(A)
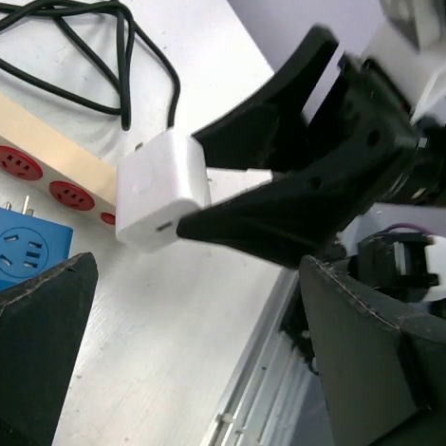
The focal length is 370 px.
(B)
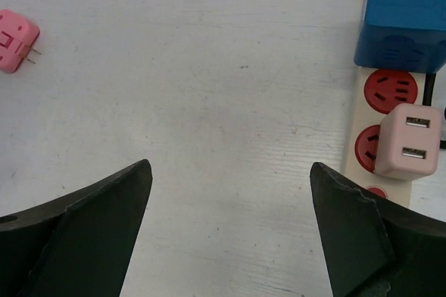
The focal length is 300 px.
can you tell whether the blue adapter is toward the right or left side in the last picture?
right
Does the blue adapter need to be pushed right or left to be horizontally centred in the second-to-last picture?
right
